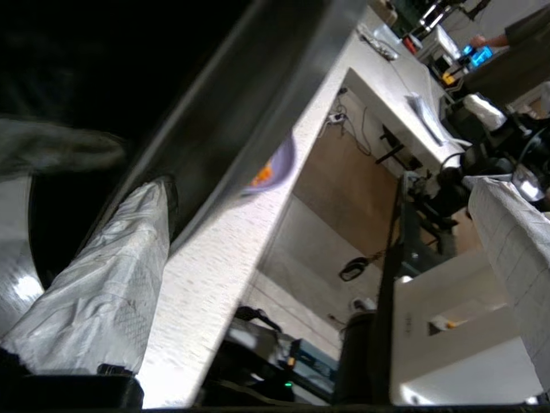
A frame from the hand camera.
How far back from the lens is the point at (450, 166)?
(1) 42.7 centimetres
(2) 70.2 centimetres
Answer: (2)
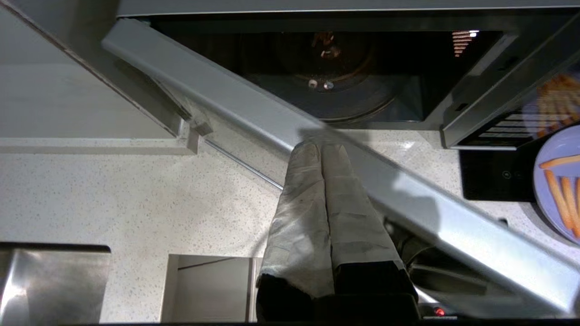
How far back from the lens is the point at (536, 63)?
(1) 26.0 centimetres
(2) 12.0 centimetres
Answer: (1)
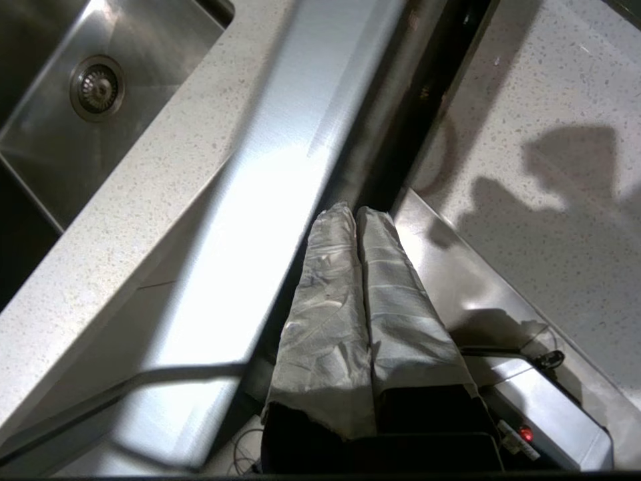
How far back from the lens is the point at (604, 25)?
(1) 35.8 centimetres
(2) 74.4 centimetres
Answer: (1)
